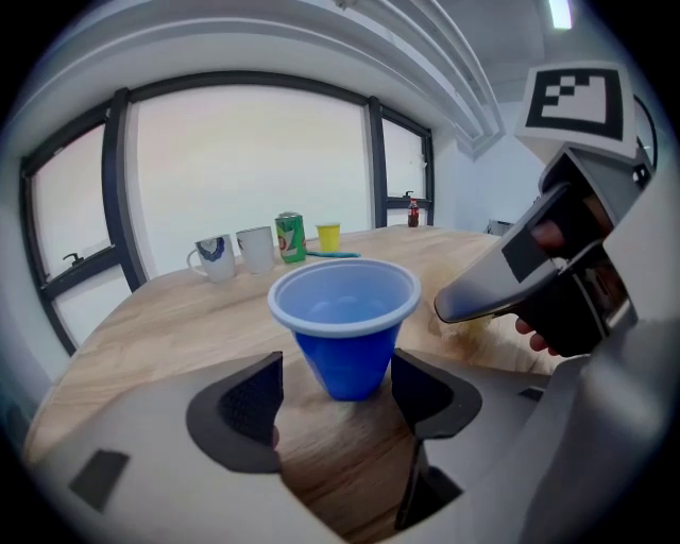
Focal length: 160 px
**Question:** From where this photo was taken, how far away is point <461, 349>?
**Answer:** 0.112 metres

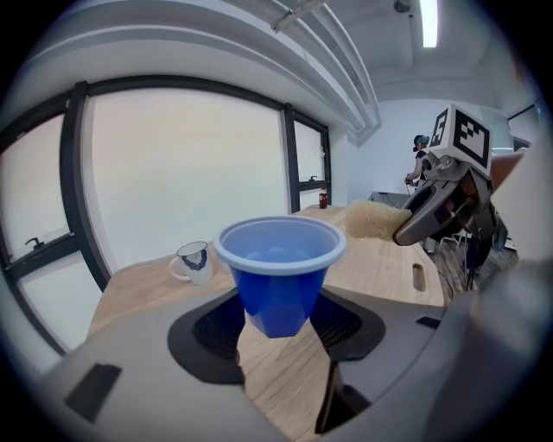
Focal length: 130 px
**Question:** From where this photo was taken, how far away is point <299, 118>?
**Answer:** 1.238 metres

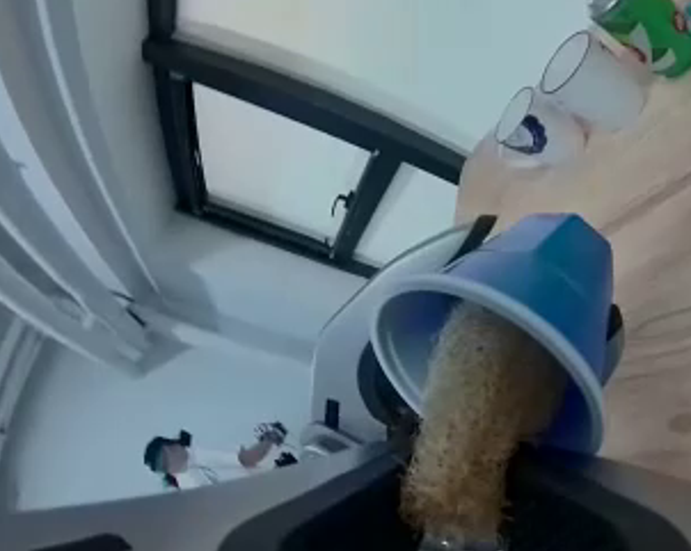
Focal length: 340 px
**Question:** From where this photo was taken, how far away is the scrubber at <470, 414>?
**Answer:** 0.086 metres

